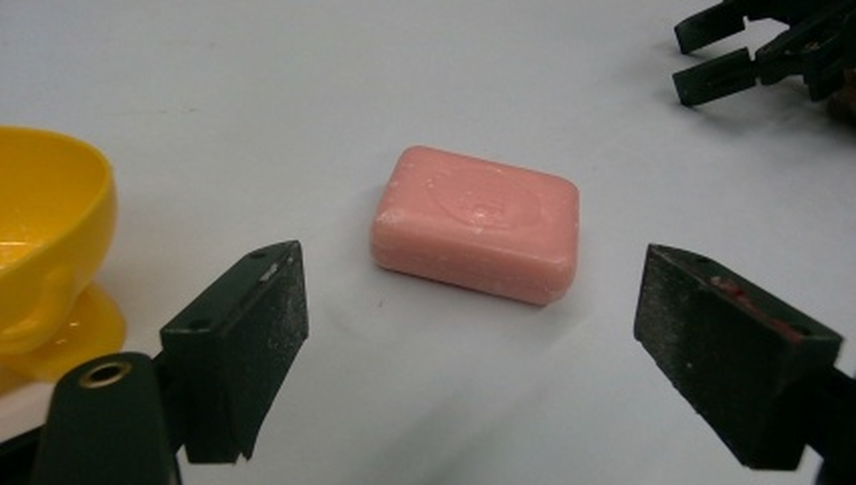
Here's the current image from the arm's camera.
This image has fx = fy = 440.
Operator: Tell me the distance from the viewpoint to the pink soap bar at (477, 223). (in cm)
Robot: Estimated at 16.1 cm.
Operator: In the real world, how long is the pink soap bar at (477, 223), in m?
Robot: About 0.074 m.
